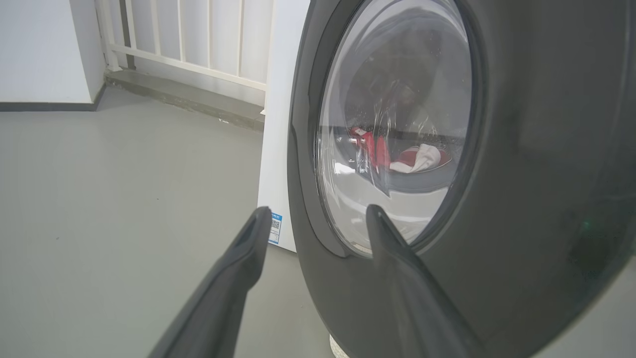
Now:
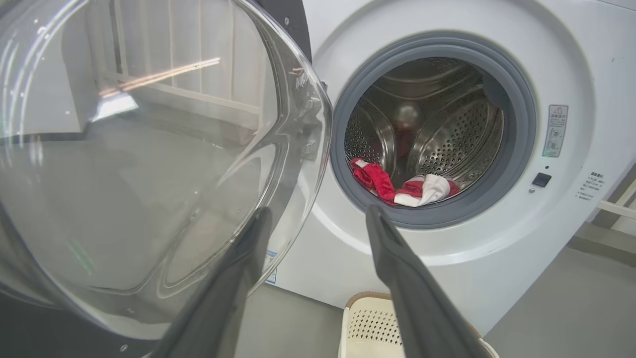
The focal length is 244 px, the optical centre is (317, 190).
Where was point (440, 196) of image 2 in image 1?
[431, 164]
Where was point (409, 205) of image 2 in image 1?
[403, 171]
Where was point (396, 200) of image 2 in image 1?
[391, 166]
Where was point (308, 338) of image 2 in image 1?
[306, 291]
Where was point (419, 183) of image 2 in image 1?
[414, 153]
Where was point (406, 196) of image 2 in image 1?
[400, 164]
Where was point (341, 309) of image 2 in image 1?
hidden
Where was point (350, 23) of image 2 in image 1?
out of view
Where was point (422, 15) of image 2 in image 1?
out of view
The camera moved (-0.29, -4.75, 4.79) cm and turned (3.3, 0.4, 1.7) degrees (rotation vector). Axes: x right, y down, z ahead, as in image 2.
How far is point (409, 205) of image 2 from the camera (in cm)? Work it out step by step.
In image 1: (403, 171)
Lens distortion: small
Without the rotation = (403, 171) rotated by (-3.3, -0.4, -1.7) degrees = (400, 183)
Shift in y = 183 - 205 = -22 px
Pixels from centre = 183 - 190 = -7 px
Depth = (focal length · move down - pixels from centre · move ahead) / shift = (244 · (-4.75) - (-7) · 4.79) / (-22) = (-1159 - (-33.53)) / (-22) = -1125.47 / (-22) = 51.2 cm
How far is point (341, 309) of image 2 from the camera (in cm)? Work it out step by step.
In image 1: hidden, so can't triangulate
Depth by eye ≈ 62.3 cm
